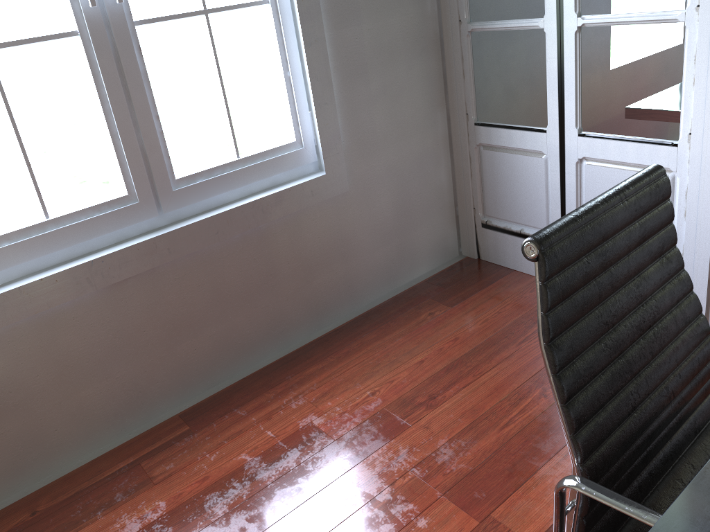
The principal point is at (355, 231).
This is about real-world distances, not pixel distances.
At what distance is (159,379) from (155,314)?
10.4 inches

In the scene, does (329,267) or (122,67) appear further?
(329,267)

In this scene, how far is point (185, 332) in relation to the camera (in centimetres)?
238

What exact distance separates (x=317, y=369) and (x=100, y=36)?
57.8 inches

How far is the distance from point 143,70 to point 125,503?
1450mm

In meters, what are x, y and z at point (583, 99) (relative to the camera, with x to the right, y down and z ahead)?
(0.91, -0.53, 2.45)

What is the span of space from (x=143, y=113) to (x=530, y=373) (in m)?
1.69

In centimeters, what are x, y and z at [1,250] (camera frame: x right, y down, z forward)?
(-114, 6, 198)

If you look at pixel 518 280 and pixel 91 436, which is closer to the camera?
pixel 91 436

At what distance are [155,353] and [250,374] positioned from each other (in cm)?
41

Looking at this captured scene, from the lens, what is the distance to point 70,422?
7.13 ft

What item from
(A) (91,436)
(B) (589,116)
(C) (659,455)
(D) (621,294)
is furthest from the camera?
(B) (589,116)

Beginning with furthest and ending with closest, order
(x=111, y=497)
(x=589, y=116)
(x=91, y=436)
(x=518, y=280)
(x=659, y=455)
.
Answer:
(x=518, y=280), (x=589, y=116), (x=91, y=436), (x=111, y=497), (x=659, y=455)

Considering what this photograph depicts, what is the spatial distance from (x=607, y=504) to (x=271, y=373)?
177 centimetres

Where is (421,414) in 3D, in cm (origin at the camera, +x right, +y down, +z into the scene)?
(23, 64, 216)

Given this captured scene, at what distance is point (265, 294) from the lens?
102 inches

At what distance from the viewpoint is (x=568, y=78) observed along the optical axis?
2.45m

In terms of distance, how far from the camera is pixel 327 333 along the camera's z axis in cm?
275

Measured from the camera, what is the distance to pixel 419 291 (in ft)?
9.80

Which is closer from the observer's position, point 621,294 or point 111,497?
point 621,294

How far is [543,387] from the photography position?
219 centimetres

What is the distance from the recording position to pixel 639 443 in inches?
43.3

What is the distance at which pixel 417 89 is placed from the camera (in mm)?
2872
